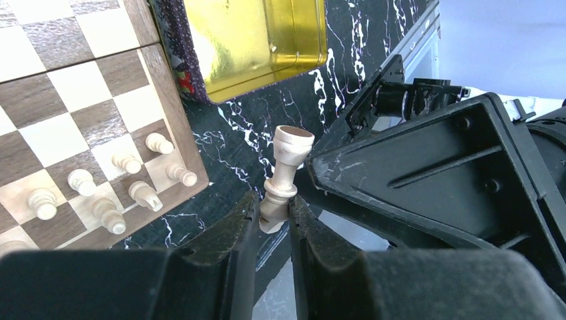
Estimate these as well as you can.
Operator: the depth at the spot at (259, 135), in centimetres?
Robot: 36.9
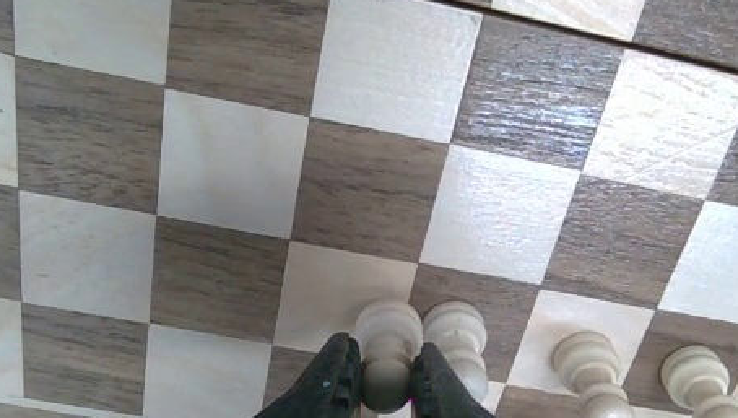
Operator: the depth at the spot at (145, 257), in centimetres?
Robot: 16.6
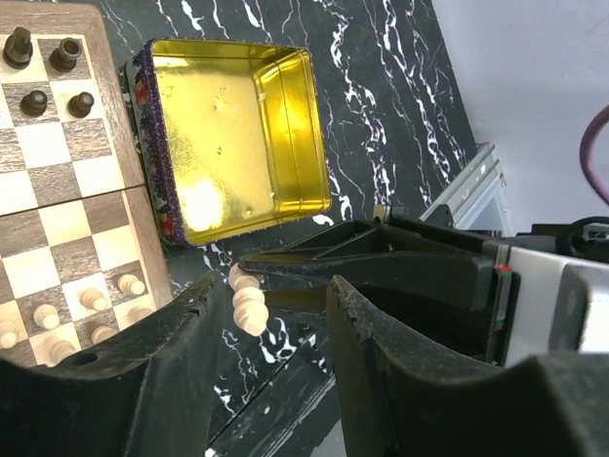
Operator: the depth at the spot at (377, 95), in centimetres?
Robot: 57.6
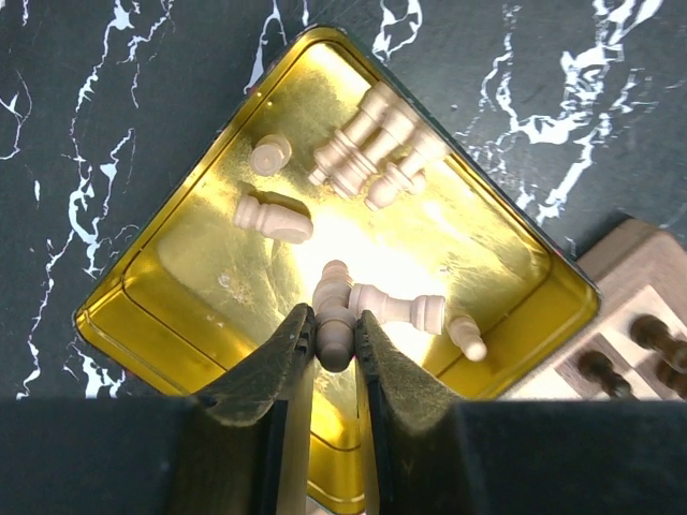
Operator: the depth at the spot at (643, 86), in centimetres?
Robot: 22.2
